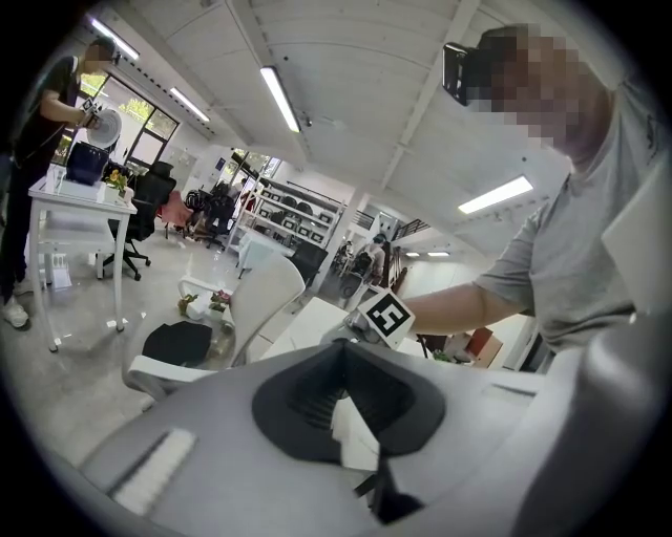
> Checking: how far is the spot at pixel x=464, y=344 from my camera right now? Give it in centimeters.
238.7 centimeters.
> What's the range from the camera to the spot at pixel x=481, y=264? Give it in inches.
128.7 inches.
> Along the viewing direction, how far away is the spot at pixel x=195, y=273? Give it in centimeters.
177.5 centimeters.
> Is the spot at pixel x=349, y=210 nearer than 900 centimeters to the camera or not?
Yes.
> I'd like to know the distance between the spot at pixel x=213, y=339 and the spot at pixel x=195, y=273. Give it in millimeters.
1927 millimeters.
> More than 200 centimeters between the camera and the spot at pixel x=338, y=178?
Yes.
